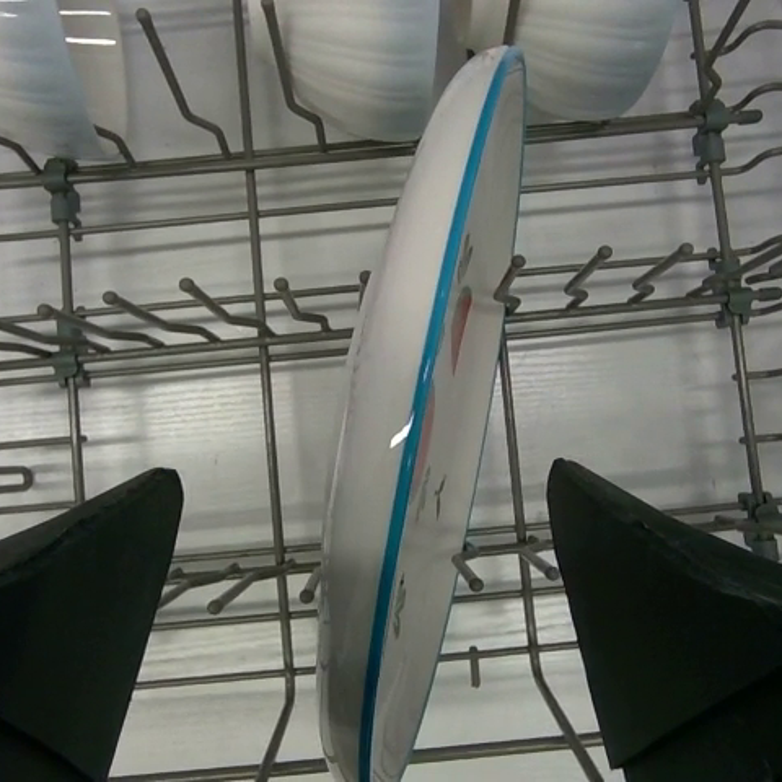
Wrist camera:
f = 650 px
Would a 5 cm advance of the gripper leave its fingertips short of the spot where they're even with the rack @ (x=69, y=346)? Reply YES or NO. YES.
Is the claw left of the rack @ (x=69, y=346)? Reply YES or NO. NO.
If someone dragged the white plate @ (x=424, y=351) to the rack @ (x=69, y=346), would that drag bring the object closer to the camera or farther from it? farther
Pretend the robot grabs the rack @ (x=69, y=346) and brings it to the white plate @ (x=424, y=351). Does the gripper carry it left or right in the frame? right
